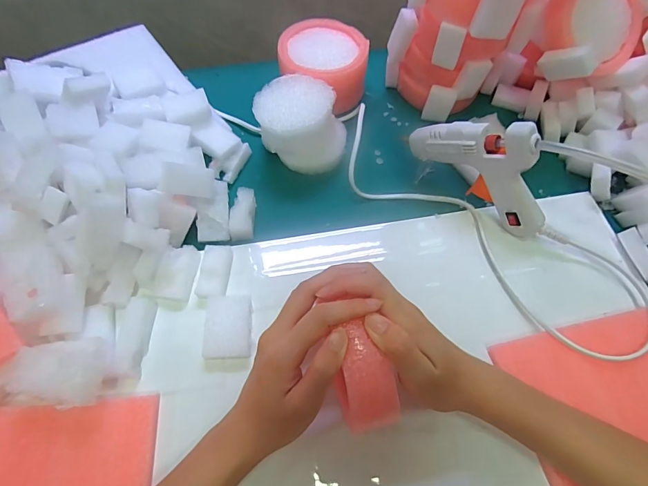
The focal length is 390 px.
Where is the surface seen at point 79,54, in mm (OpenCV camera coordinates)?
(-269, -208, 427)

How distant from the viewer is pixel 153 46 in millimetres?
456

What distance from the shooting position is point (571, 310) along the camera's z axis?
337 millimetres

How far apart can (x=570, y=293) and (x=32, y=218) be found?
463 millimetres

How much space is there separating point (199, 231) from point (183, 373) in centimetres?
13.0

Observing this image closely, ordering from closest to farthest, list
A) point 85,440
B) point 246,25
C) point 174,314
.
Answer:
point 85,440 → point 174,314 → point 246,25

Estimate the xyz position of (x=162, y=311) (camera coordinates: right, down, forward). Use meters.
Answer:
(-0.143, 0.061, 0.344)

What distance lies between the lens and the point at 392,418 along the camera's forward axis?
245mm

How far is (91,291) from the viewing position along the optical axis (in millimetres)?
330

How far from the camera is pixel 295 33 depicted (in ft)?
1.459

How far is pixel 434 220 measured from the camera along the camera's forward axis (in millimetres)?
387

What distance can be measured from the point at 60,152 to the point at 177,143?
3.90 inches

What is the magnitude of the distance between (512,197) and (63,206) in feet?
1.269

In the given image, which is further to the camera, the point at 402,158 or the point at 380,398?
the point at 402,158

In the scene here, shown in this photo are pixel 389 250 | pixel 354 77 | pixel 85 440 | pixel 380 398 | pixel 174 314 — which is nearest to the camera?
pixel 380 398

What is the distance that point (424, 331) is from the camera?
9.89 inches

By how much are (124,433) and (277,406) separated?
13.5 centimetres

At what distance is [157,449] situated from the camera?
0.959 ft

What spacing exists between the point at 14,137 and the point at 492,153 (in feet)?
1.375

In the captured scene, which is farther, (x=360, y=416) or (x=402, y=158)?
(x=402, y=158)

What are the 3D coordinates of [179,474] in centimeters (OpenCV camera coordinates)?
(-9.1, 14.6, 24.5)

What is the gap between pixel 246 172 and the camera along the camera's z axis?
0.431m

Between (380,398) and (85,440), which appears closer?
(380,398)
